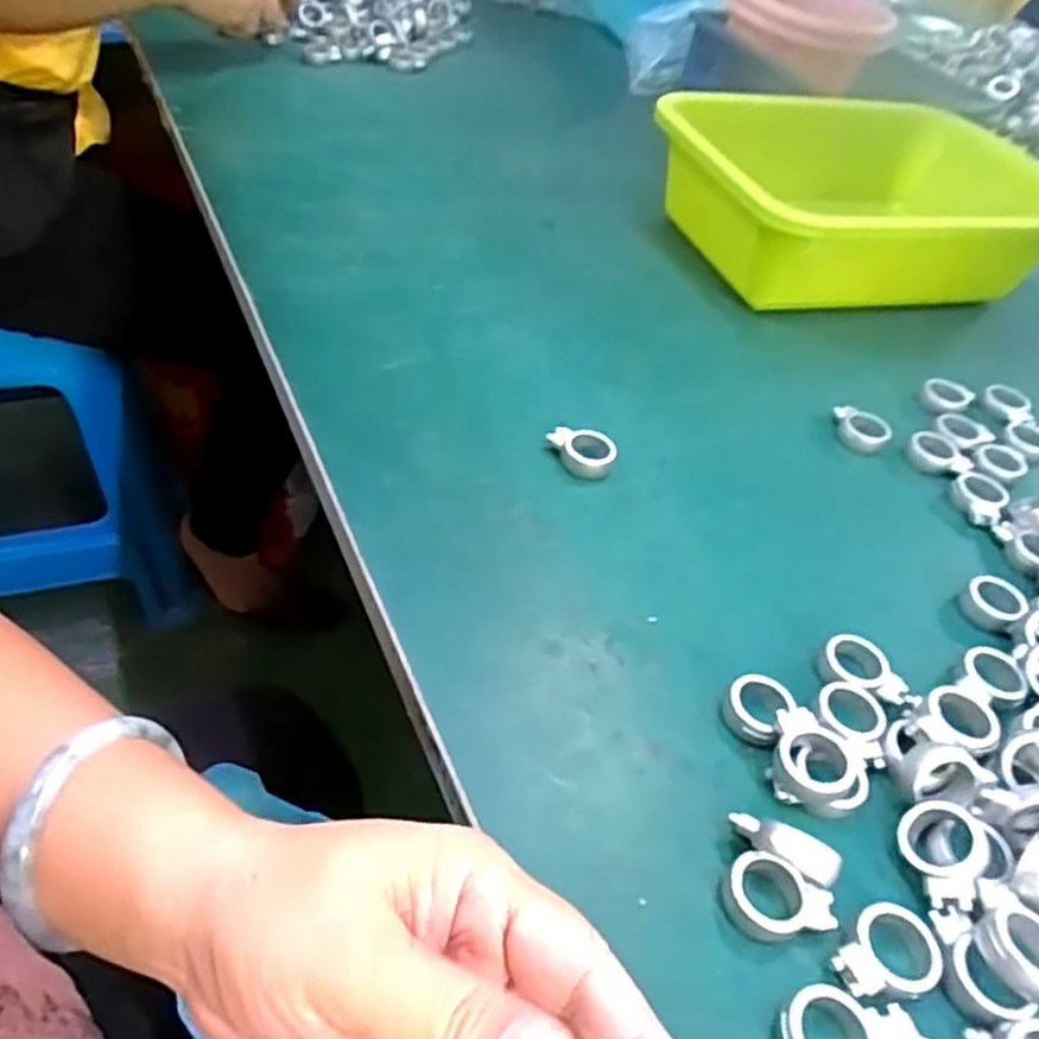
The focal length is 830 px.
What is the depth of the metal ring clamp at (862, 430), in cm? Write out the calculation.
Edge pixels: (832, 419), (892, 439)
True size ≈ 3.5 cm
Apparent size = √((892 − 832)² + (439 − 419)²) = 63 px
Depth = focal length × true size / apparent size = 830 × 3.5 / 63 = 46.1 cm
